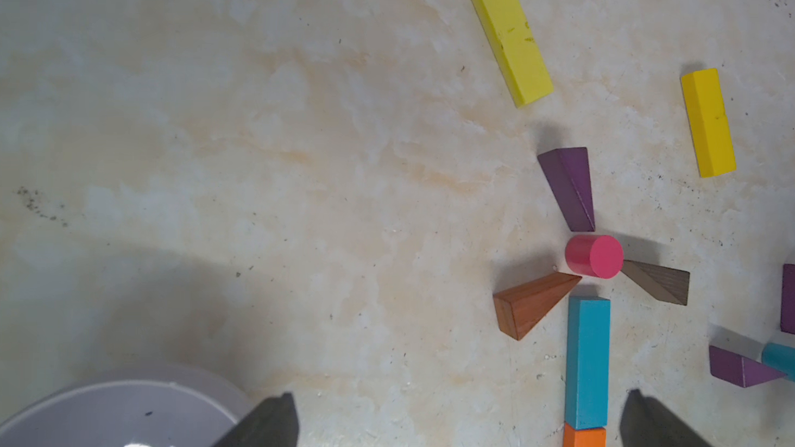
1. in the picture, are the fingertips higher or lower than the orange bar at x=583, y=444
Higher
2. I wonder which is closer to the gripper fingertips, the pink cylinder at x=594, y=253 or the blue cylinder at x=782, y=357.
The pink cylinder
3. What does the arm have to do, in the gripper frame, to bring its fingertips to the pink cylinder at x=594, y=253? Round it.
10 cm to the right; 6 cm down; 16 cm forward
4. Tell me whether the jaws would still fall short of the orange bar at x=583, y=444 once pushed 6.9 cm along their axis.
Yes
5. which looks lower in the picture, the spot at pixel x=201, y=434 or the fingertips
The spot at pixel x=201, y=434
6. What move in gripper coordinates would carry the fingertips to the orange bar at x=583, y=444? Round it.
10 cm to the right; 19 cm down; 10 cm forward
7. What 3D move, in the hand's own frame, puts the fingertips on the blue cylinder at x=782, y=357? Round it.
31 cm to the right; 18 cm down; 18 cm forward
